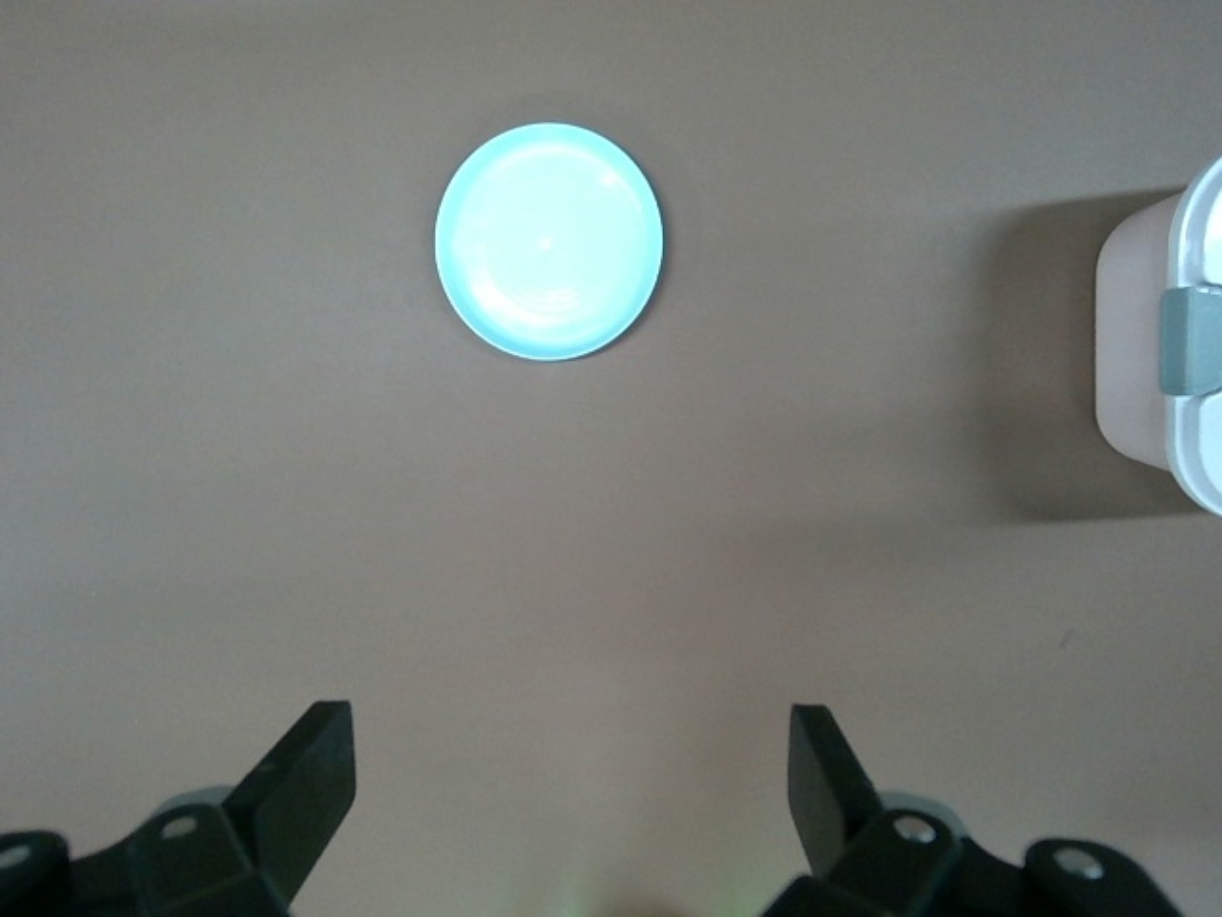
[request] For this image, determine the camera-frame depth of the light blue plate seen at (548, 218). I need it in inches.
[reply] 23.7 inches or so.
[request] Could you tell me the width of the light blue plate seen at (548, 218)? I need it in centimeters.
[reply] Something like 18.3 centimeters.
